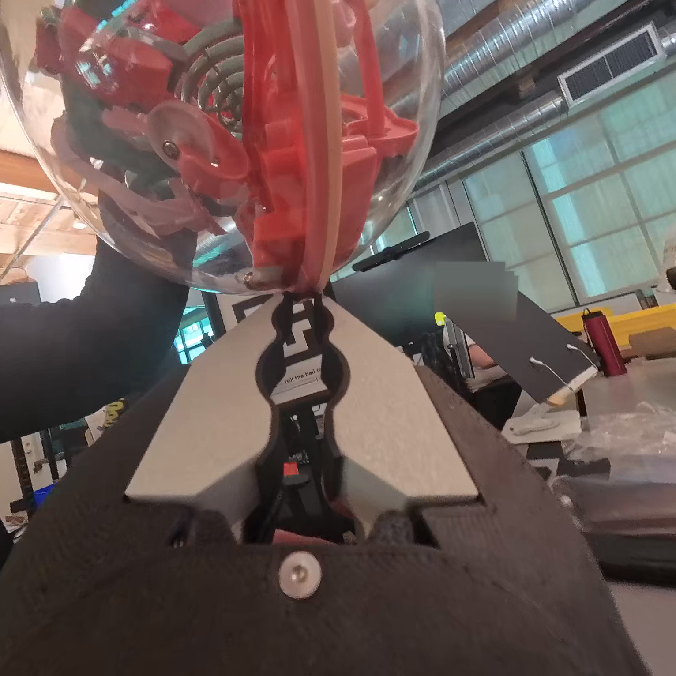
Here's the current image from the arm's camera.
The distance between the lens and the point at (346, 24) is 8.8 centimetres.
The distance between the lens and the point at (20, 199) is 323.1 centimetres.
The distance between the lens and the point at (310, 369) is 68.7 centimetres.
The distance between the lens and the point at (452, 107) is 304.7 centimetres.
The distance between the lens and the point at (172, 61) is 8.6 centimetres.
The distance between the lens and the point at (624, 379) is 117.8 centimetres.
